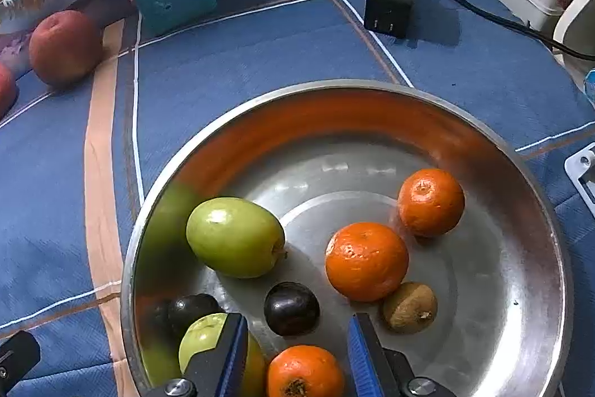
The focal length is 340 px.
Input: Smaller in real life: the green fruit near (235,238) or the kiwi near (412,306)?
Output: the kiwi
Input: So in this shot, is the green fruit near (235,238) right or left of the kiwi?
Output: left
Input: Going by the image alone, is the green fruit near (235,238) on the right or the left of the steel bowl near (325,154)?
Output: left
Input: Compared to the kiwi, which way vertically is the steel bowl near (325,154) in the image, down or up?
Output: up
